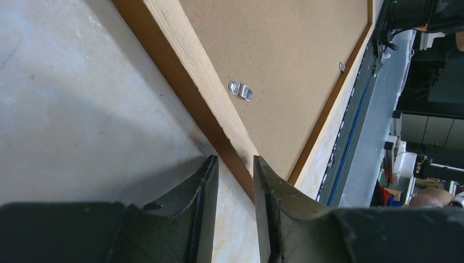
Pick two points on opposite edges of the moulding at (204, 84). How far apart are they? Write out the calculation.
True size: about 2.4 cm
Opposite edges: (181, 101), (218, 75)
Size in pixels = sqrt((218 - 181)^2 + (101 - 75)^2) = 45 px
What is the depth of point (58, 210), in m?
0.033
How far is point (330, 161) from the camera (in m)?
0.367
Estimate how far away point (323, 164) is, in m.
0.346
